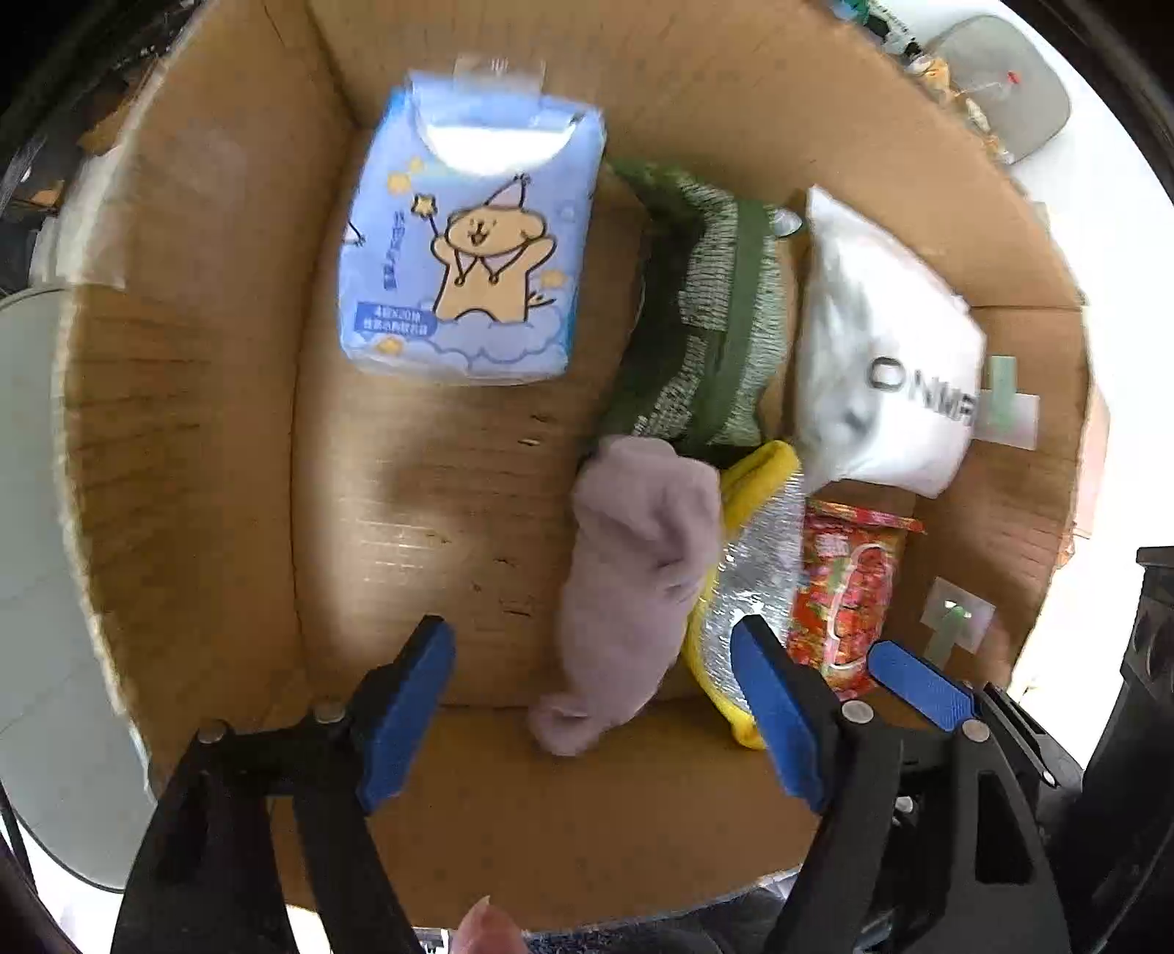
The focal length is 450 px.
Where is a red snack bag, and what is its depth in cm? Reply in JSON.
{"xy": [850, 544], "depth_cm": 17.6}
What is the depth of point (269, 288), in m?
0.092
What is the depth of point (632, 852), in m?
0.116
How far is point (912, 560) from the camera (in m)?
0.222
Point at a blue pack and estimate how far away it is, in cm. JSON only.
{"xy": [470, 210], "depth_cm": 11.1}
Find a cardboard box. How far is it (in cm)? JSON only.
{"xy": [271, 508], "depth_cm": 11.9}
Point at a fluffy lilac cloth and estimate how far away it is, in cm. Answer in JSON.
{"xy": [646, 505], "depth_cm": 13.7}
